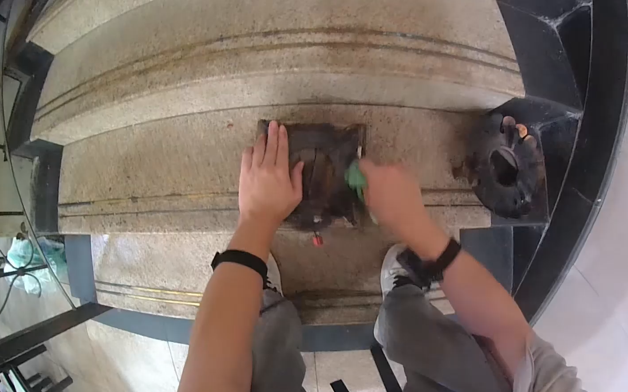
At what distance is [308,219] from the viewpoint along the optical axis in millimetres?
463

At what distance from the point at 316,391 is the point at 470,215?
0.847 meters

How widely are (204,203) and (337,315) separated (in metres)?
0.438

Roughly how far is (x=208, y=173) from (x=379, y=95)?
1.266 ft

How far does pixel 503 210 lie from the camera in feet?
1.503

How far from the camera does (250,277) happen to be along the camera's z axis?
0.304 m

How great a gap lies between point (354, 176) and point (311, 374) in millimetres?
800

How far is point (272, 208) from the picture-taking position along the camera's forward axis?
399mm

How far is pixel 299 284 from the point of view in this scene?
677 mm

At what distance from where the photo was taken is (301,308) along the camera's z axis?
677mm

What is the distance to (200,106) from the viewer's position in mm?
540

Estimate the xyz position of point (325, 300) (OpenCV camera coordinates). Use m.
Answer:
(0.026, 0.271, 0.678)

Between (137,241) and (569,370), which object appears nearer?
(569,370)

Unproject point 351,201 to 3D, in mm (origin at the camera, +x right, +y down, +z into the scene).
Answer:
(63, 10, 452)

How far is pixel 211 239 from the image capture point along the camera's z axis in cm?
71.0

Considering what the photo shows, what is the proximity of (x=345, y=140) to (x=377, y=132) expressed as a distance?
0.357 ft

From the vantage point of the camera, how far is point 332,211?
0.457 meters

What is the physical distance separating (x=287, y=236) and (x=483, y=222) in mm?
478

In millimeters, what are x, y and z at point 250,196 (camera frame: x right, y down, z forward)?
(-97, 0, 407)
